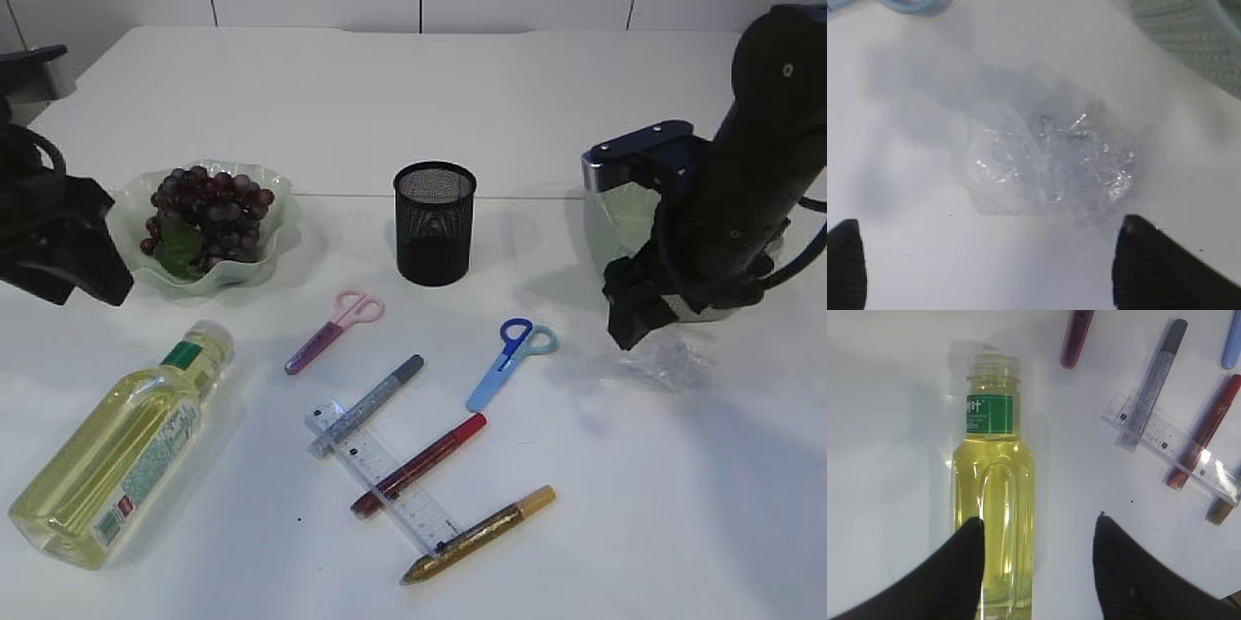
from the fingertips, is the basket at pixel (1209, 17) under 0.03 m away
No.
